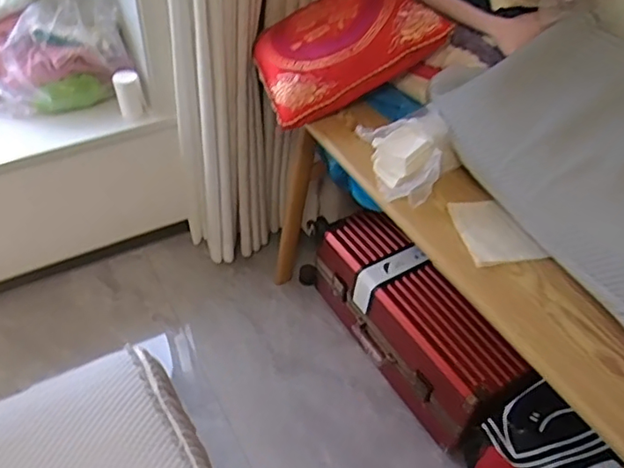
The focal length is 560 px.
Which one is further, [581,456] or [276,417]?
[276,417]

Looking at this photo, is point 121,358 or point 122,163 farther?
point 122,163

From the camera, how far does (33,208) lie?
5.330ft

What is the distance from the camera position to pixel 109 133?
5.125ft

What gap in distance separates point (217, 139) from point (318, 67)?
1.451 feet

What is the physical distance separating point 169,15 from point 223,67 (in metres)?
0.169

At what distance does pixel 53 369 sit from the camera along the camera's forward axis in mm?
1546

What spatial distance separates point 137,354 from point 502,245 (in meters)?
0.687

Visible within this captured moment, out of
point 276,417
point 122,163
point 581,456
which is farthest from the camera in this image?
point 122,163

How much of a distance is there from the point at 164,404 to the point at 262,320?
2.476ft

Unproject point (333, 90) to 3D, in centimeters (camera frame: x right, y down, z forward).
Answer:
(4.2, -29.3, 115.1)

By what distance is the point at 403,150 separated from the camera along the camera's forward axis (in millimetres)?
1095

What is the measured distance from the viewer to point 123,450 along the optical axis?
2.867ft

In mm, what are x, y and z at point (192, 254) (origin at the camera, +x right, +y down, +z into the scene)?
(-381, 66, 1778)

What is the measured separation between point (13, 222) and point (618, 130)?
1543mm

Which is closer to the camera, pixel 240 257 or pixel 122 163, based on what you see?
pixel 122 163

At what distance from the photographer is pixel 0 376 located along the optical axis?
1490 mm

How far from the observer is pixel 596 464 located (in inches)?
45.04

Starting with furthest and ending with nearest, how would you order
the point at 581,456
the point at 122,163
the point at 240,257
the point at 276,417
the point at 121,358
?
the point at 240,257 > the point at 122,163 > the point at 276,417 > the point at 581,456 > the point at 121,358

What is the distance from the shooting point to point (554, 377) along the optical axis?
0.837 meters

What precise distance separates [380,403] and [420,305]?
0.302 meters

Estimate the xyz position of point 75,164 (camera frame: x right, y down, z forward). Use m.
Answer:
(-0.685, -0.202, 1.600)

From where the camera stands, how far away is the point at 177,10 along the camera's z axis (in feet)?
4.230
